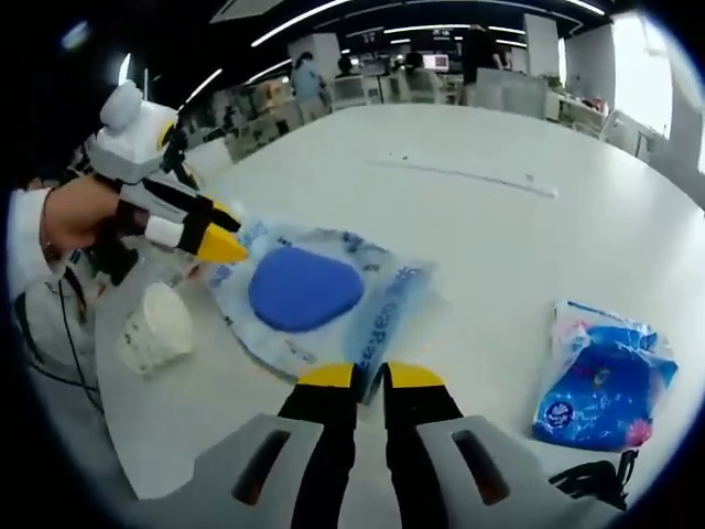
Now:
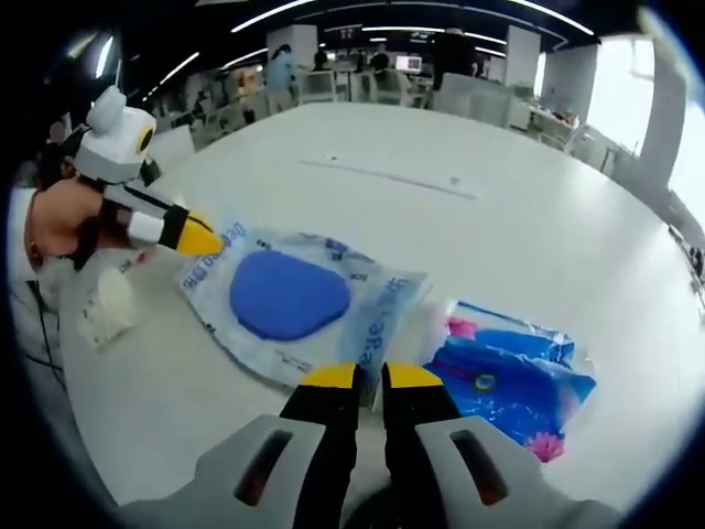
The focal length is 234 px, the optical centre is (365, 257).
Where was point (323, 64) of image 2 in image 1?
[350, 70]
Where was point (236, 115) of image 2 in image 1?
[269, 126]
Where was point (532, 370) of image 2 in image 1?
[637, 361]
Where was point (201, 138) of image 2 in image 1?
[235, 150]
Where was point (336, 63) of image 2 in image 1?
[363, 68]
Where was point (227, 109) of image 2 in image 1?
[259, 121]
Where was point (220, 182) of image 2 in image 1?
[278, 187]
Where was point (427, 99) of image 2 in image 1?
[461, 96]
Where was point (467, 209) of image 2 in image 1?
[550, 207]
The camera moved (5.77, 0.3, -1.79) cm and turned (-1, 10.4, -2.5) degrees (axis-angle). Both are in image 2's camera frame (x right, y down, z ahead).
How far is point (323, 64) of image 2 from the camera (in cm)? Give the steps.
In image 1: (350, 70)
Lens distortion: too large to triangulate
Estimated depth ≈ 214.5 cm
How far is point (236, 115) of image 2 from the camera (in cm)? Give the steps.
In image 1: (269, 126)
Lens distortion: too large to triangulate
Estimated depth ≈ 343.2 cm
